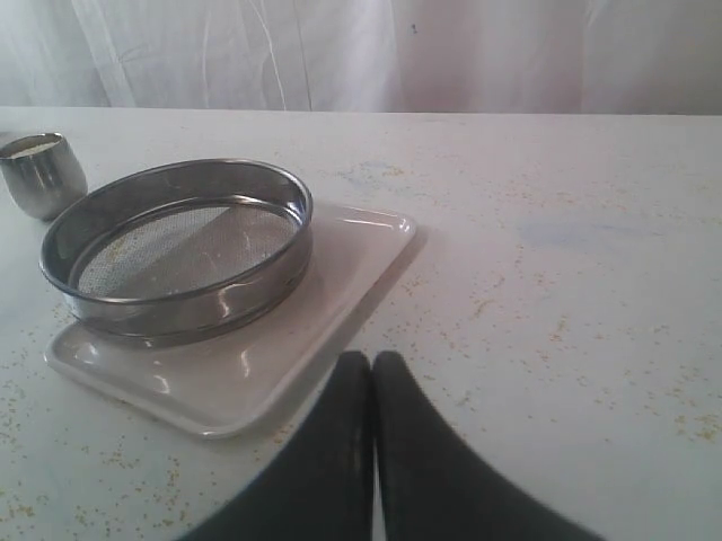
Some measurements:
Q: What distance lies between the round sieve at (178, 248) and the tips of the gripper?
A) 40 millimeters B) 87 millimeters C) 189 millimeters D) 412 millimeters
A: D
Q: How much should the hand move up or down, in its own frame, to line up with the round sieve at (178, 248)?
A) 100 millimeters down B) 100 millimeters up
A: A
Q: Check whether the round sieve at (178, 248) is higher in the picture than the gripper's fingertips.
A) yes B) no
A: A
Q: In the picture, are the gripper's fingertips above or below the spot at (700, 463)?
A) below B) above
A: B
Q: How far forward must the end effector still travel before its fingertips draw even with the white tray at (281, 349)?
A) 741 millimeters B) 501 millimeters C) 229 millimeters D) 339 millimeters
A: C
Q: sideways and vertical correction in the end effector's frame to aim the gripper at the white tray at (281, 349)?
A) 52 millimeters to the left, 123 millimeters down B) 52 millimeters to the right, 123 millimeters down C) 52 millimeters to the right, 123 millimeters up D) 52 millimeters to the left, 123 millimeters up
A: A
